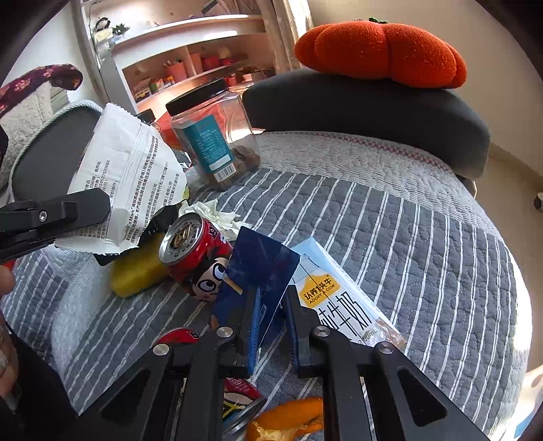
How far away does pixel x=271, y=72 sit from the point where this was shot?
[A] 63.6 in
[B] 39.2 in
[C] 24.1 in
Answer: [B] 39.2 in
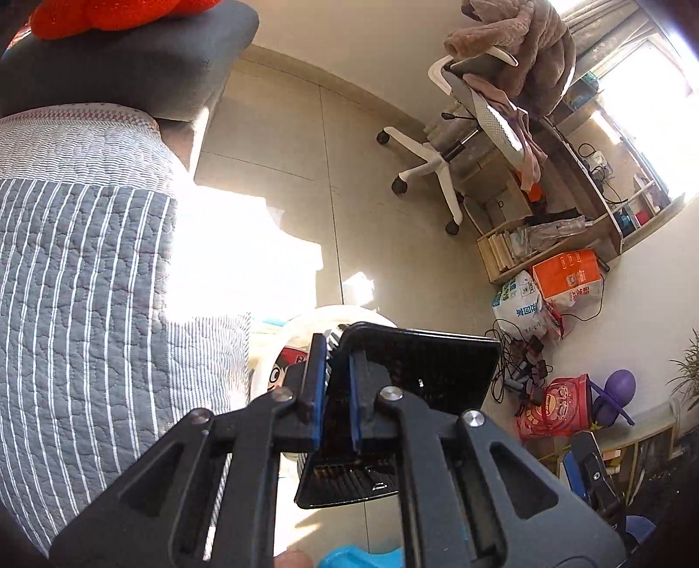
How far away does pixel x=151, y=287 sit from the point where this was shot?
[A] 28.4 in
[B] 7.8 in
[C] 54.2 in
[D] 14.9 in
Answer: [B] 7.8 in
